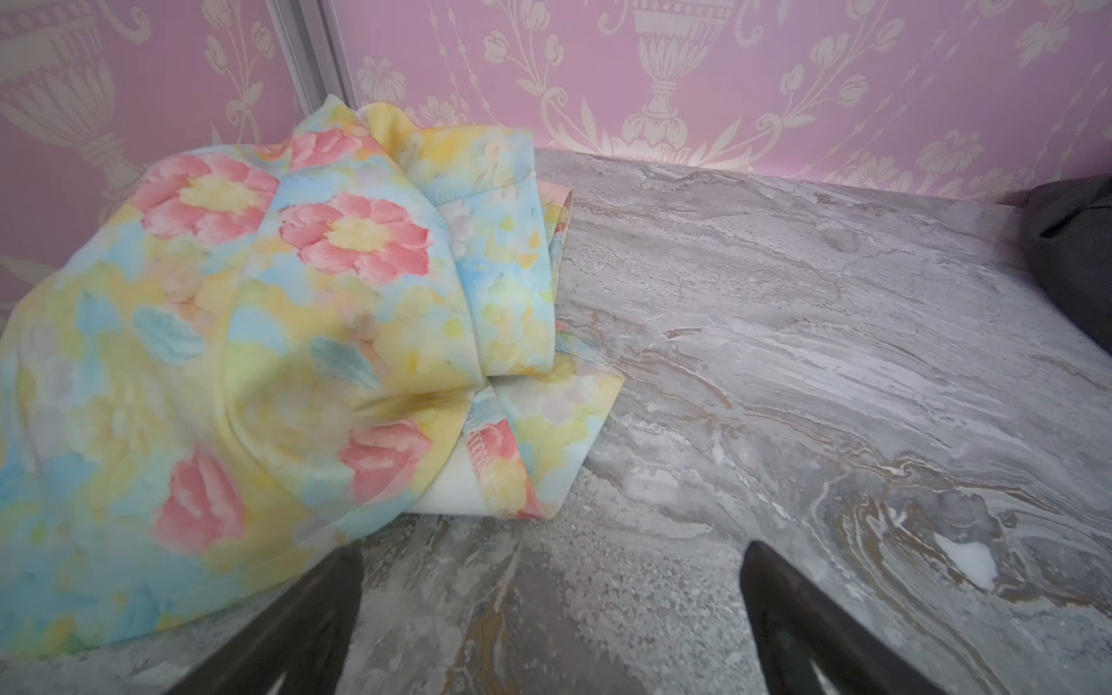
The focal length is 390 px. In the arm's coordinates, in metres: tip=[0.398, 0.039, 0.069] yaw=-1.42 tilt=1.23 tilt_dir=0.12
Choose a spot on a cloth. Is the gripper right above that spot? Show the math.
Cloth: pixel (291, 360)
Where the gripper would land: (536, 620)
Offset right in the picture ~ -0.075 m
Offset up in the picture ~ 0.047 m
Picture right, in the arm's axes = (cos(yaw), sin(yaw)) = (cos(-1.42), sin(-1.42)) = (0.150, -0.989)
Picture up, in the arm's axes = (-sin(yaw), cos(yaw)) = (0.989, 0.150)
Move = offset right * picture right + offset up * picture up = -0.075 * (0.150, -0.989) + 0.047 * (0.989, 0.150) = (0.035, 0.081) m
Target = tip + move = (0.398, 0.039) + (0.035, 0.081) = (0.433, 0.120) m
Length of the move = sqrt(0.035**2 + 0.081**2) = 0.088 m
Lined up (within 0.02 m)? 0.088 >= 0.02, so no
